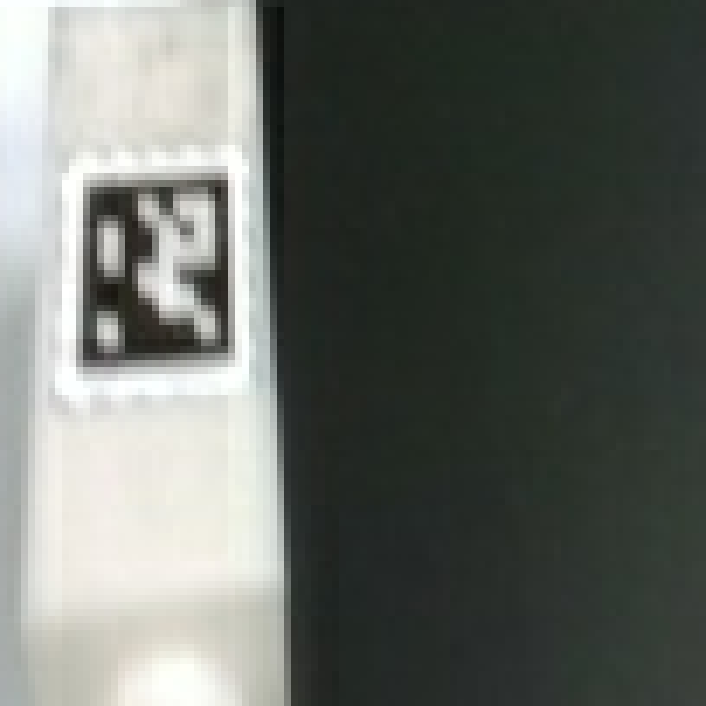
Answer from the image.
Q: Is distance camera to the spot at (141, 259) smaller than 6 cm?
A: No
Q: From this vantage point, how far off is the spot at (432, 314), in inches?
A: It's roughly 7.5 in from the lens.
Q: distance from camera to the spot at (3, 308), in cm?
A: About 18.8 cm from the camera.
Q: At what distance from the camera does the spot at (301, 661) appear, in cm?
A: The camera is 16.4 cm from the spot at (301, 661).
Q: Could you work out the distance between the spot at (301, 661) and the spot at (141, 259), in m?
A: 0.041 m
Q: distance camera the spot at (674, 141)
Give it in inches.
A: I'd say 8.2 in.
